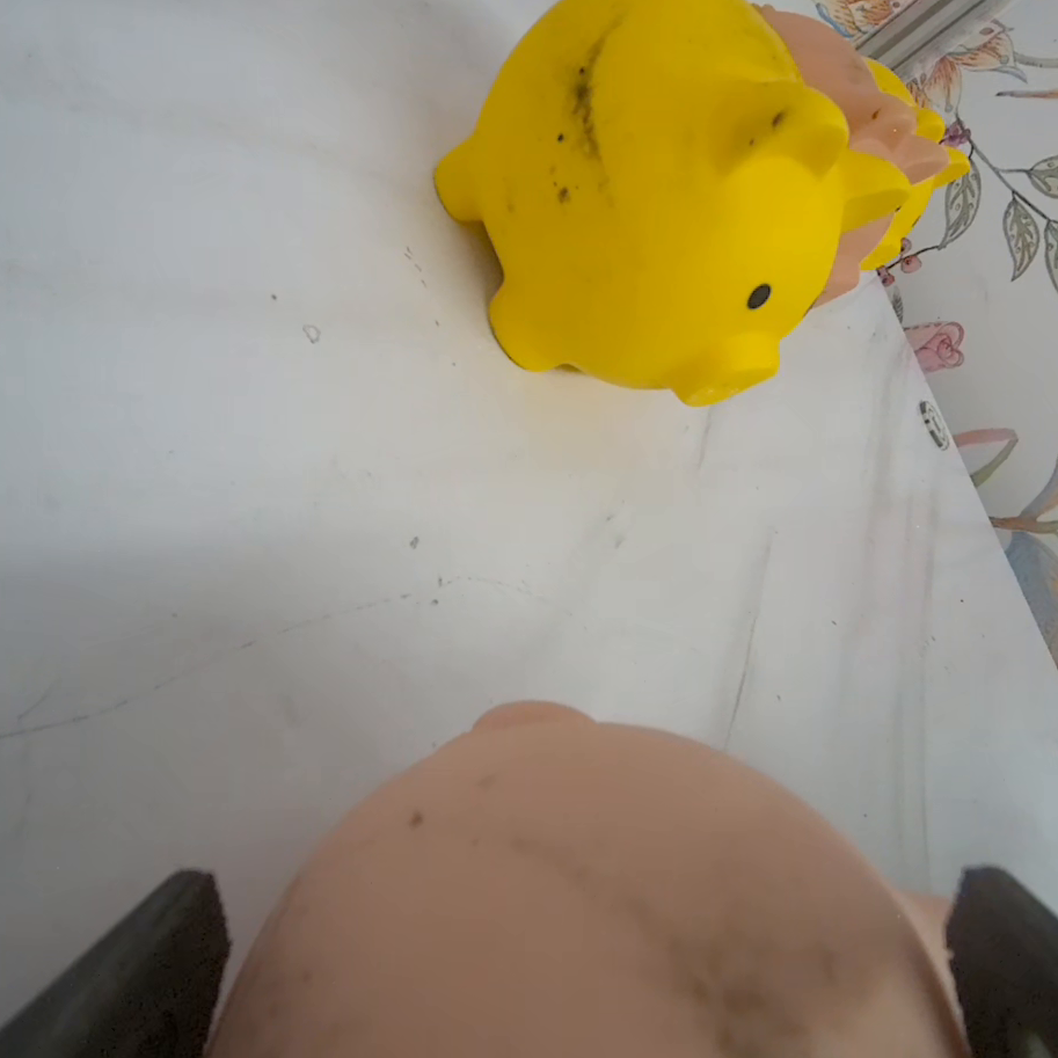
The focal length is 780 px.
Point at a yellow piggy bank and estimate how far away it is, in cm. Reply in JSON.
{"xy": [656, 175], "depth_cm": 18.9}
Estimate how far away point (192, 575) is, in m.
0.140
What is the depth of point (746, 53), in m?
0.194
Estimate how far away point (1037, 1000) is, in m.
0.079
